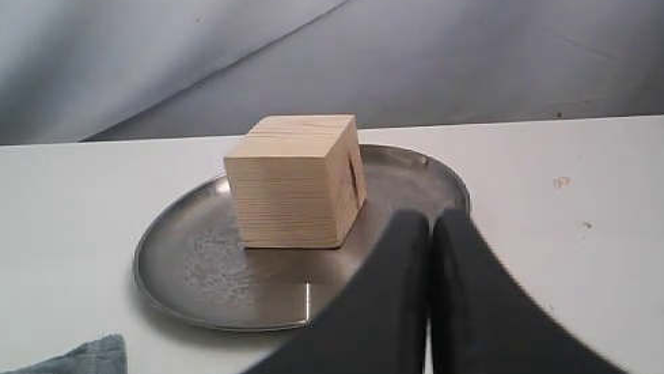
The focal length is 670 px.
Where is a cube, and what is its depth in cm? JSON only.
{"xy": [293, 182], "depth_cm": 49.1}
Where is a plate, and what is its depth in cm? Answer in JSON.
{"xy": [198, 264], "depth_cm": 50.7}
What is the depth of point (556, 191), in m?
0.562
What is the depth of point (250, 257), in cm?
51.2
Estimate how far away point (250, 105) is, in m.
1.014
